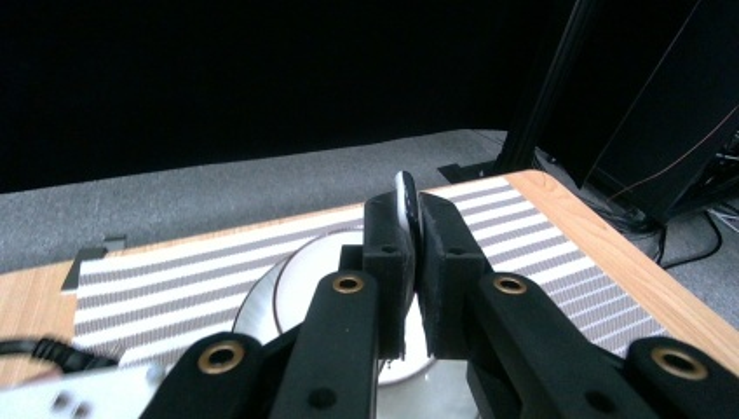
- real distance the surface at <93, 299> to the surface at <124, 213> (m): 1.08
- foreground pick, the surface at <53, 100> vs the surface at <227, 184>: surface at <53, 100>
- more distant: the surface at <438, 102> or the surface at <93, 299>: surface at <438, 102>
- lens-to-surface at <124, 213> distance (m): 1.21
